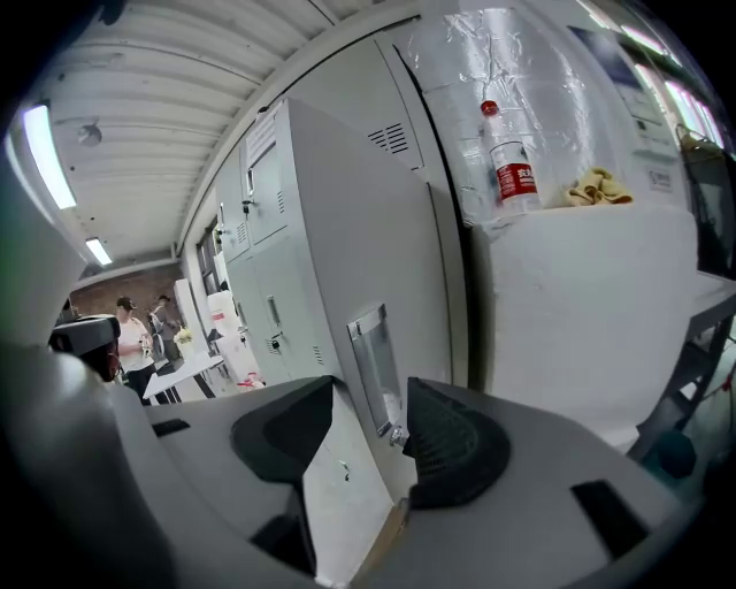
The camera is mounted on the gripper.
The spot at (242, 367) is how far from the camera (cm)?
Maybe 157 centimeters.
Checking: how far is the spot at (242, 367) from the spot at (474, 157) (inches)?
It's about 92 inches.
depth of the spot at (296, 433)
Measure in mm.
60 millimeters from the camera.
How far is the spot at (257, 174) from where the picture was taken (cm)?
Approximately 44 centimeters.
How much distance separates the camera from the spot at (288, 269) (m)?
It's roughly 0.46 meters from the lens.
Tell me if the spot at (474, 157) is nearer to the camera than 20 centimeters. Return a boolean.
False
